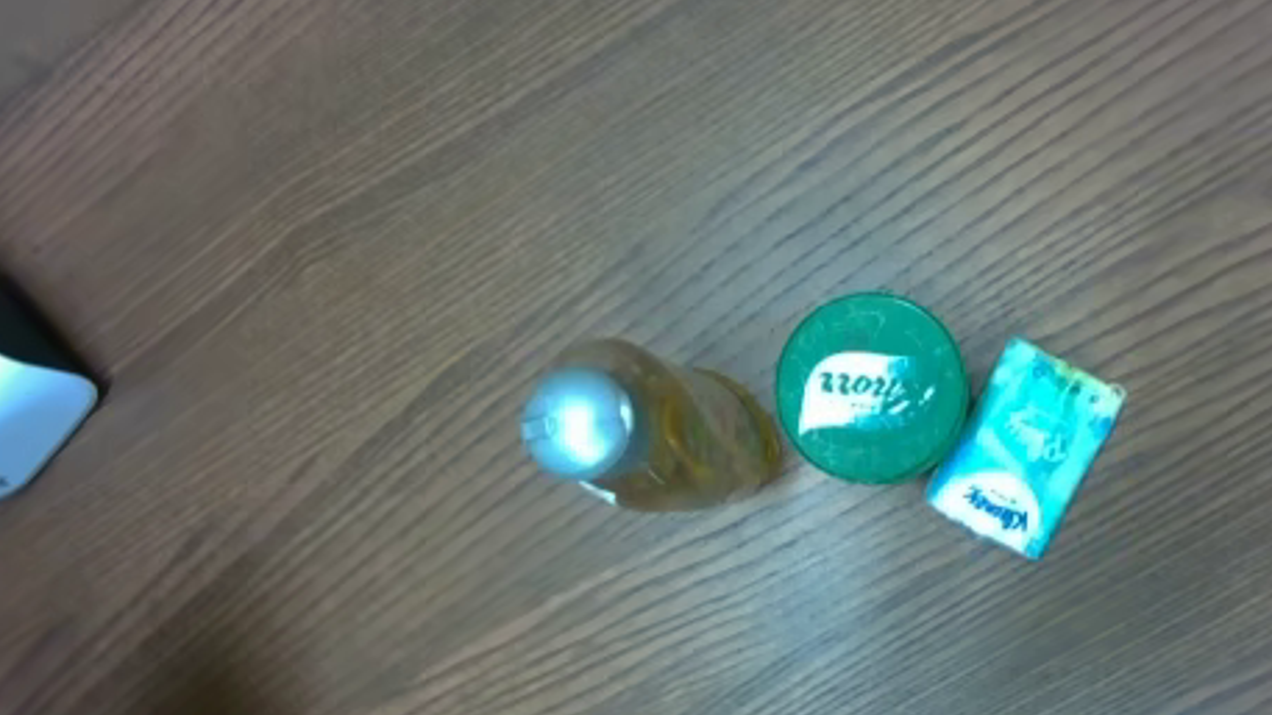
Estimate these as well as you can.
the teal wipes packet range from camera: 352 millimetres.
width of the green-lidded jar in scene: 63 millimetres.
sensor-to-green-lidded jar distance: 299 millimetres.
